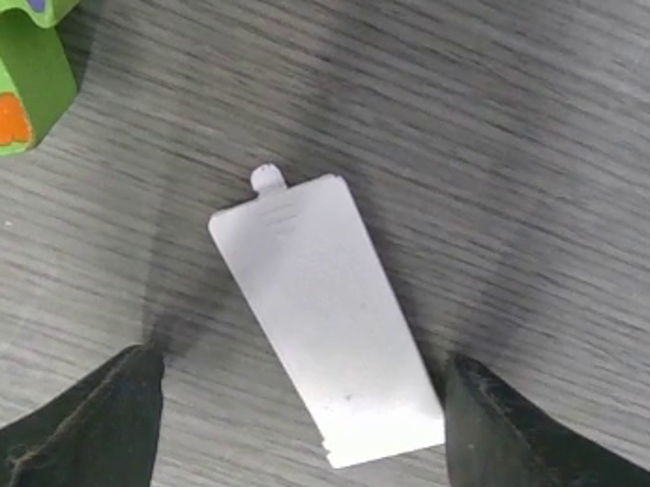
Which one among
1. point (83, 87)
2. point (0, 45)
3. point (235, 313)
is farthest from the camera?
point (235, 313)

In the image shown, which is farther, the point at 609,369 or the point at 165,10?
the point at 609,369

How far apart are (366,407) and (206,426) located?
3.2cm

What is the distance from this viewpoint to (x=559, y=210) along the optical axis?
0.131 m

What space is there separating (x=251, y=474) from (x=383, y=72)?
0.091 m

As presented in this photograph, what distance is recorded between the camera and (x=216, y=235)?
136mm

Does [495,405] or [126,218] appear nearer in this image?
[495,405]

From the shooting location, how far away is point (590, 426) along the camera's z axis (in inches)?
6.11

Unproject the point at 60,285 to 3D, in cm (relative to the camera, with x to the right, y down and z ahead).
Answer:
(-4.7, 0.8, 14.4)

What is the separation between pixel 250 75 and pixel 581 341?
75mm

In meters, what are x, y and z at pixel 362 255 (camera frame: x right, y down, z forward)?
(0.006, 0.002, 0.136)

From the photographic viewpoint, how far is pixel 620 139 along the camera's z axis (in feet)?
0.406

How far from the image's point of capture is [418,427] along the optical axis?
6.13 inches

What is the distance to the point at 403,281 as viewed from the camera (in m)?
0.140

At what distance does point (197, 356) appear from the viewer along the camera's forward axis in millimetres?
151

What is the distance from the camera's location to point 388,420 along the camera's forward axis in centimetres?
15.6

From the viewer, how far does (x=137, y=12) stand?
0.117 m

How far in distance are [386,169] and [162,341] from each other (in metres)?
0.054

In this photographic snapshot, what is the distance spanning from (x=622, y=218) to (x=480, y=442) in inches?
1.76

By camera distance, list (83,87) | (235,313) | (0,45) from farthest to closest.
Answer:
(235,313) → (83,87) → (0,45)

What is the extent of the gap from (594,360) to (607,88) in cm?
5.2

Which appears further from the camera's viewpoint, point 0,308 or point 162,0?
point 0,308

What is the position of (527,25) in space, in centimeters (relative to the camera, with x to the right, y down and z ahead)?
(2.8, -3.1, 11.6)
